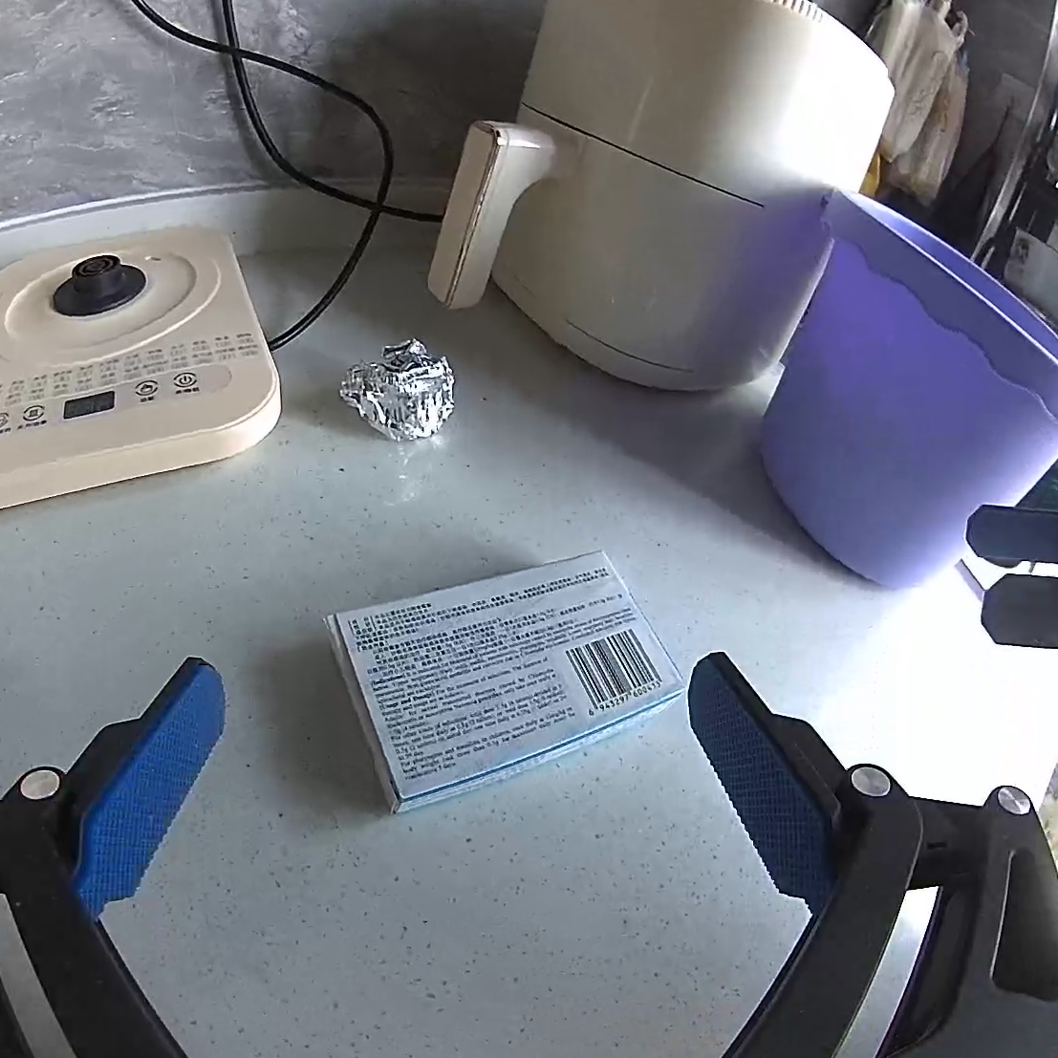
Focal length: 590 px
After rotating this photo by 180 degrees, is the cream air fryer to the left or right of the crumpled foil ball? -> Left
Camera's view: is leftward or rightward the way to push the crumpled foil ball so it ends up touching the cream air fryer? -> Rightward
